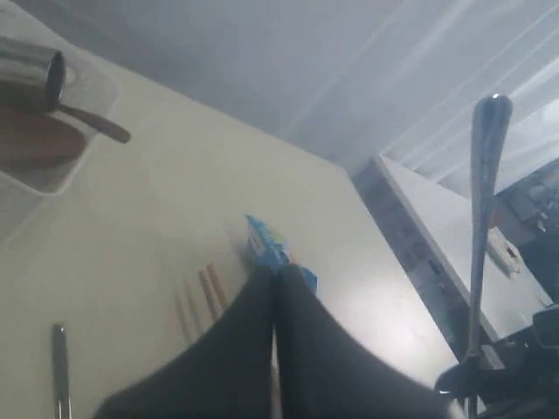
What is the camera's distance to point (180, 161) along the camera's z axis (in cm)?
64.7

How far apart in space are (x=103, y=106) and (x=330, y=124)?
94.7 centimetres

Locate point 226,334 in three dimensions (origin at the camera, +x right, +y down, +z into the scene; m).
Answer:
(-0.010, 0.026, 0.079)

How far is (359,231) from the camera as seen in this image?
3.222ft

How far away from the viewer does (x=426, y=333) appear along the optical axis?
2.918 feet

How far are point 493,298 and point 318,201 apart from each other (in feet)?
2.764

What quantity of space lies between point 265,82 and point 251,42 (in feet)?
0.427

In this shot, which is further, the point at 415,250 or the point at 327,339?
the point at 415,250

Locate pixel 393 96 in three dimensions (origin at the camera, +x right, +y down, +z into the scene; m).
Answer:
(0.356, -0.294, 1.339)

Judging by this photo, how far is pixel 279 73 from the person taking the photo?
1.137 meters

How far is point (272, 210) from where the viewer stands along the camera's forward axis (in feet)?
2.471

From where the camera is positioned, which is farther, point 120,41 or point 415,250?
point 415,250

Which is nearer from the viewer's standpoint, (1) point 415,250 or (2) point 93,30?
(2) point 93,30

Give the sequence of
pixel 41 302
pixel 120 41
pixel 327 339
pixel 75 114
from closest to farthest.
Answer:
pixel 327 339
pixel 41 302
pixel 75 114
pixel 120 41

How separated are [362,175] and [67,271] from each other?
135.8 cm

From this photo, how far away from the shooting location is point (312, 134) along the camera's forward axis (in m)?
1.369

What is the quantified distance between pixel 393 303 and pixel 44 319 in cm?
67.2

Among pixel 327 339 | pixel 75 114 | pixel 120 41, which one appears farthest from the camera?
pixel 120 41

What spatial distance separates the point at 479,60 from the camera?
1342mm

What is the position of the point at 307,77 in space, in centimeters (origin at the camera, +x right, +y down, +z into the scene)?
(8.0, -31.1, 117.5)

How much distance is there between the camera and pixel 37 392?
0.325 meters

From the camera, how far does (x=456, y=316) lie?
4.547ft

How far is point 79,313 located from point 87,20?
2.352 feet
